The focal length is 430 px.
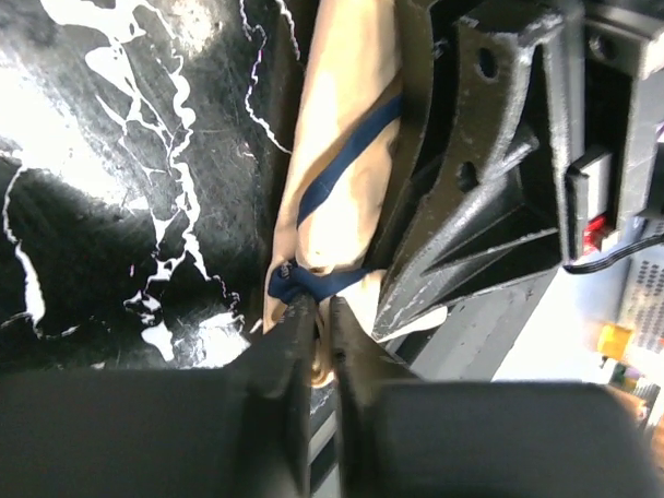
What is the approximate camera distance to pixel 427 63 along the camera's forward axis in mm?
127

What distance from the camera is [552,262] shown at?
158 millimetres

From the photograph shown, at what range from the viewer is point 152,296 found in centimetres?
12.1

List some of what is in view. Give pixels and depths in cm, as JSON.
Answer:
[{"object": "beige underwear", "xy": [340, 191], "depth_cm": 14.6}]

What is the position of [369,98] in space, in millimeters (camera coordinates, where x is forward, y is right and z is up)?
(145, 13, 51)

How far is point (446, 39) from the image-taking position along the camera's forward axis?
12.3 cm

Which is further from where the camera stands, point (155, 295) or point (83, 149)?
point (155, 295)

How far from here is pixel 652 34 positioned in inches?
3.33

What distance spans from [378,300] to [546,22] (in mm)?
103

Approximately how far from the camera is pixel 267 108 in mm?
132

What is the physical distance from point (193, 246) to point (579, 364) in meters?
0.660

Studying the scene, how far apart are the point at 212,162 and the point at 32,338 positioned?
2.52 inches

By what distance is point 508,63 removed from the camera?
95 millimetres

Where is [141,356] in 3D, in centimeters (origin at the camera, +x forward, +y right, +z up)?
(12.4, -5.6, -3.2)

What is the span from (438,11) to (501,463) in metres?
0.120

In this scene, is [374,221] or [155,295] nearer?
[155,295]

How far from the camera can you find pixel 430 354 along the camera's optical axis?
0.850 feet
